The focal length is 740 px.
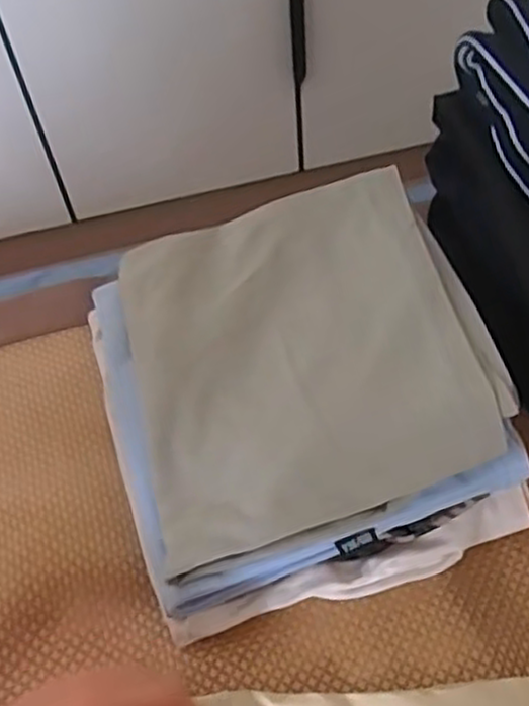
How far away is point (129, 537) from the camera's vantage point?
0.47 metres

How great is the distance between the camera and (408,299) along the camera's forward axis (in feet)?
1.53

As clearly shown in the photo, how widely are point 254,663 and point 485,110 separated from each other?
0.37 m

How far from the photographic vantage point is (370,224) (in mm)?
524

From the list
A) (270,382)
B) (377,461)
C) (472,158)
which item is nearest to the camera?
(377,461)

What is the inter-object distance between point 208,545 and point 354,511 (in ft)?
0.28

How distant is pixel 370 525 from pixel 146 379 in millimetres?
187

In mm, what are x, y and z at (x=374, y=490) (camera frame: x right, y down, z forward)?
(61, 76, 402)

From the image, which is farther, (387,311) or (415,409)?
(387,311)

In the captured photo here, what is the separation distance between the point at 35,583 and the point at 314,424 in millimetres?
200

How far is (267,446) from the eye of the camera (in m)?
0.43

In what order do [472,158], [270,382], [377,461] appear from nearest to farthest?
[377,461]
[270,382]
[472,158]

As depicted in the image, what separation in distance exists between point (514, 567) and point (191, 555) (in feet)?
0.66

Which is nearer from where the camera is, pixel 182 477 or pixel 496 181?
pixel 182 477

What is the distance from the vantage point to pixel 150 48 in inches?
49.16

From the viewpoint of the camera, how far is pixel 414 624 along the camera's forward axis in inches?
16.81

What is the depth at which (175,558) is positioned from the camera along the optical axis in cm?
41.2

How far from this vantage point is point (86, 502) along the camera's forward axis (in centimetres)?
48.9

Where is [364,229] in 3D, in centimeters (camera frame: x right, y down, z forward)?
(7.1, -8.6, 52.4)

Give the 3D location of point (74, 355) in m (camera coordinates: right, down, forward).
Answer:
(-0.145, 0.003, 0.577)

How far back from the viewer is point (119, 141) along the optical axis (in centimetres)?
137.4

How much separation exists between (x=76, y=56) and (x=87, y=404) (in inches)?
34.89
